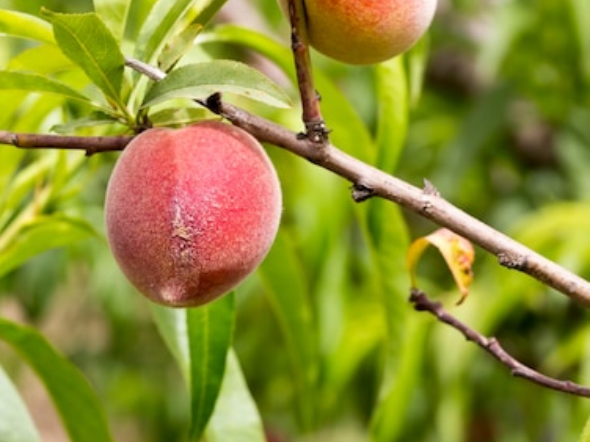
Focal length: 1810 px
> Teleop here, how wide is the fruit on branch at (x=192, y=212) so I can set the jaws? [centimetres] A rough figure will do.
6 cm.
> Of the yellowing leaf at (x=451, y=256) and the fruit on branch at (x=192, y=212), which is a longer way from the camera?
The yellowing leaf.
